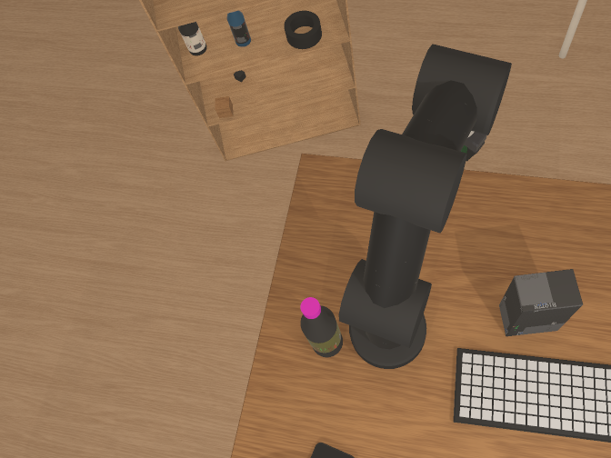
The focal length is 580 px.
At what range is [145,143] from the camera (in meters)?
2.359

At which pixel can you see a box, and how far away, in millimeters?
[539, 302], 901 millimeters

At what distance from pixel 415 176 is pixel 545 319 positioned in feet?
1.407

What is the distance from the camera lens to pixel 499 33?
2.330 metres

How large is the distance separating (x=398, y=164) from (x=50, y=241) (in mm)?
1867

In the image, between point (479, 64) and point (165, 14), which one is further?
point (165, 14)

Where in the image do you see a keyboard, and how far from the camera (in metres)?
(545, 396), 0.981 metres

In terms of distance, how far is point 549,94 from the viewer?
2175 mm

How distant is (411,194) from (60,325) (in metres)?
1.736

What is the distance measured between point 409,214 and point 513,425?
48.7 cm

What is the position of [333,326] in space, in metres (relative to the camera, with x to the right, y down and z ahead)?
(0.047, 0.163, 0.961)

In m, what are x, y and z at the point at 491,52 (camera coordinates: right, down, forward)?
(0.753, -0.716, 2.296)

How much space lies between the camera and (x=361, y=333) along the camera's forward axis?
3.472 ft

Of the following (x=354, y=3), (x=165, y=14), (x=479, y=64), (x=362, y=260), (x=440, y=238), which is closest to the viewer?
(x=479, y=64)

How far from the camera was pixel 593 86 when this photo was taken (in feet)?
7.086

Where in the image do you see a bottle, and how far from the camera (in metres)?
[320,328], 0.938 metres

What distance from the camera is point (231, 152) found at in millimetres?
2273

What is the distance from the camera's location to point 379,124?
223.3 cm

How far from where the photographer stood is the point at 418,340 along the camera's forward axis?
1.036 metres

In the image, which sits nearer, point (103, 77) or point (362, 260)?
point (362, 260)
